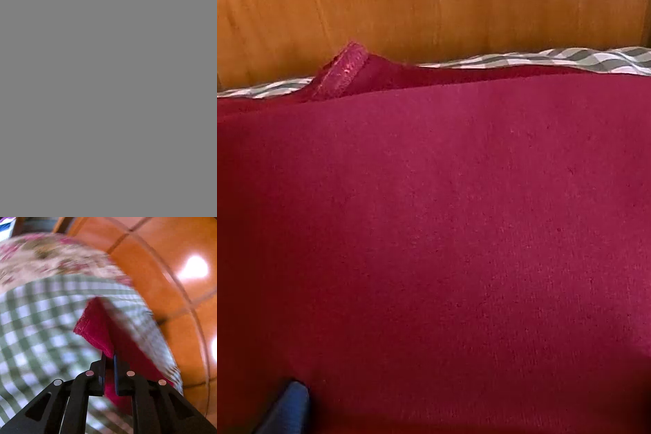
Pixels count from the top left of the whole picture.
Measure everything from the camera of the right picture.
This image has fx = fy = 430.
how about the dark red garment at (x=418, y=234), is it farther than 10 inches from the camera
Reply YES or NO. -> NO
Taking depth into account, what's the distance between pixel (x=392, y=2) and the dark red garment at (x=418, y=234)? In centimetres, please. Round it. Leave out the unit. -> 26
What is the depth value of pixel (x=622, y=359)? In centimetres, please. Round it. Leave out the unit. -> 10
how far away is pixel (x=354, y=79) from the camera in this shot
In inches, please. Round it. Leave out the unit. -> 7
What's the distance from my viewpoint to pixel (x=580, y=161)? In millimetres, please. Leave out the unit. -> 119
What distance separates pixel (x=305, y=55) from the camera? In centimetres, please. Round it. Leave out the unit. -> 33
